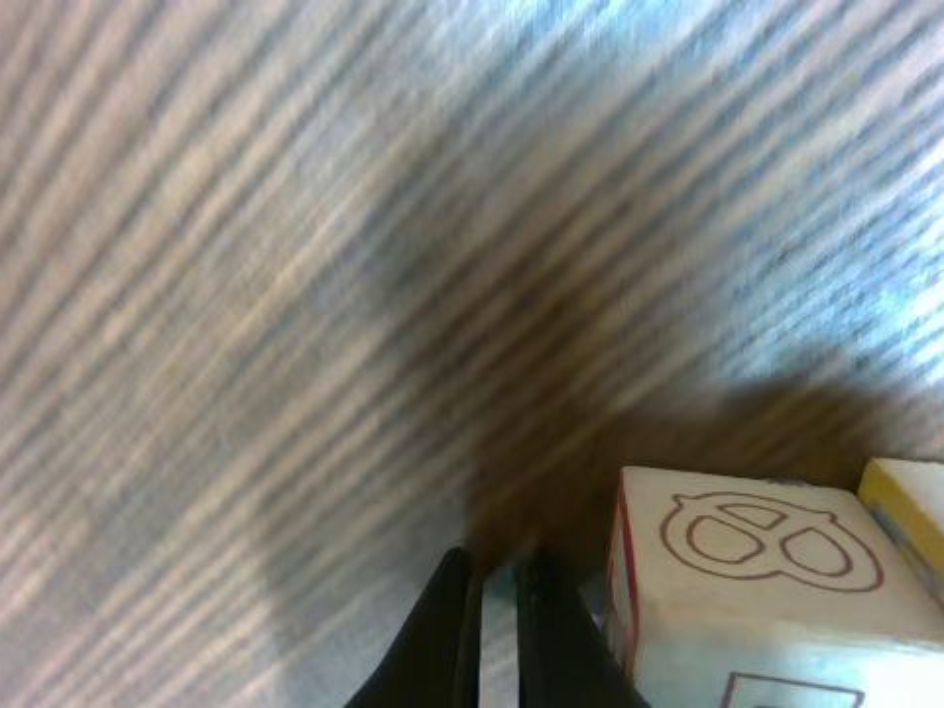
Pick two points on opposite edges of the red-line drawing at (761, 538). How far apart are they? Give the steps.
Actual size ≈ 2.2 cm
Edge pixels: (661, 527), (872, 552)
Size in pixels = sqrt((872 - 661)^2 + (552 - 527)^2) = 212 px
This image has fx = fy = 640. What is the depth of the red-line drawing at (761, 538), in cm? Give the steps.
Depth = focal length * actual size / size in pixels = 640 * 2.2 / 212 = 6.6 cm
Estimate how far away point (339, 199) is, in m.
0.08
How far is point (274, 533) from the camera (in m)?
0.10
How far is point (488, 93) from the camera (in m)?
0.08
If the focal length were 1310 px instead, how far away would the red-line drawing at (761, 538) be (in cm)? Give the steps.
Depth = focal length * actual size / size in pixels = 1310 * 2.2 / 212 = 13.6 cm
